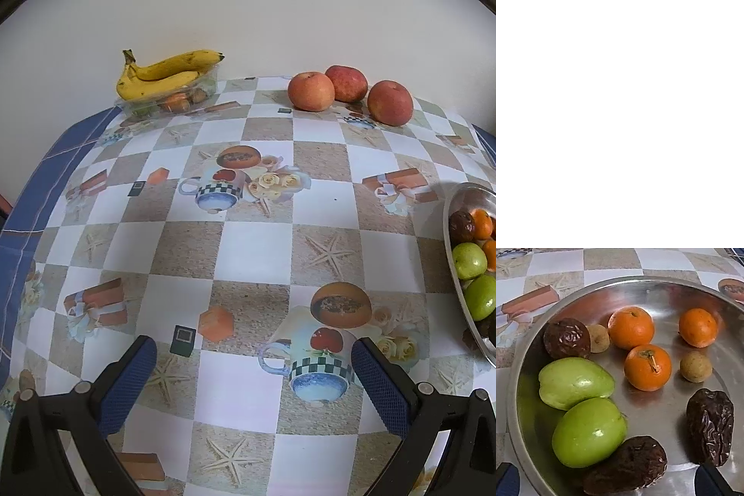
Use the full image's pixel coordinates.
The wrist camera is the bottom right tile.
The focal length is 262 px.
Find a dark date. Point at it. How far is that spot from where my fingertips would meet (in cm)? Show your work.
Where the fingertips would meet: at (607, 468), depth ≈ 12.9 cm
Dark date: at (628, 466), depth ≈ 15.1 cm
Ahead = object depth - fingertip depth = 15.1 - 12.9 = 2.2 cm
Right of the fingertips ≈ 1.3 cm
Down from the fingertips ≈ 0.5 cm
Total distance = √(ahead² + right² + down²) = √(2.2² + 1.3² + 0.5²) = 2.6 cm
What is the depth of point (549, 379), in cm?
17.7
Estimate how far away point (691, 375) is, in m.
0.199
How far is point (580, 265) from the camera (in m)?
0.275
